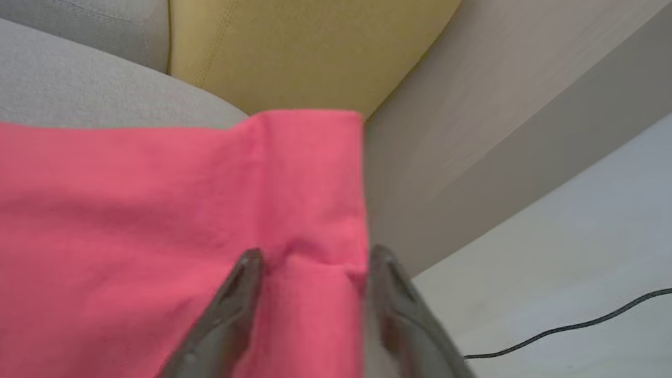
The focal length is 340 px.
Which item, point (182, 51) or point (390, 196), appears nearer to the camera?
point (182, 51)

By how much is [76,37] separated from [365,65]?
0.375 m

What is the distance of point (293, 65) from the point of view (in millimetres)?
474

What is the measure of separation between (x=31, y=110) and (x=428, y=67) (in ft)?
1.621

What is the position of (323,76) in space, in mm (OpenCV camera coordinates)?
(-19, -159, 502)

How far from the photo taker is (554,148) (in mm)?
463

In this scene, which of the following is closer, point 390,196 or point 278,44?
point 278,44

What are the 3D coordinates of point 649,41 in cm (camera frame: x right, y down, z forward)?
(32.7, -15.4, 37.8)

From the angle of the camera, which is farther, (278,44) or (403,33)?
(403,33)

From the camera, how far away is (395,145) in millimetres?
565

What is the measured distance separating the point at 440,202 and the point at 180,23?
1.466 ft

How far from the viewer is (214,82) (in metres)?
0.464

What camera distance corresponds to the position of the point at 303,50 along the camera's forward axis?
0.462 meters

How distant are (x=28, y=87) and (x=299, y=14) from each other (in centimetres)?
29.3

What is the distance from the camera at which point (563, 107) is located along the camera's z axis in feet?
1.418

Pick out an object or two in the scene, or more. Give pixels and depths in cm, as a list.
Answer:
- beige panel [523,94]: 45.1 cm

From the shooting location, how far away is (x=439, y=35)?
0.537 metres

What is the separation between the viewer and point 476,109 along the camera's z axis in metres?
0.488
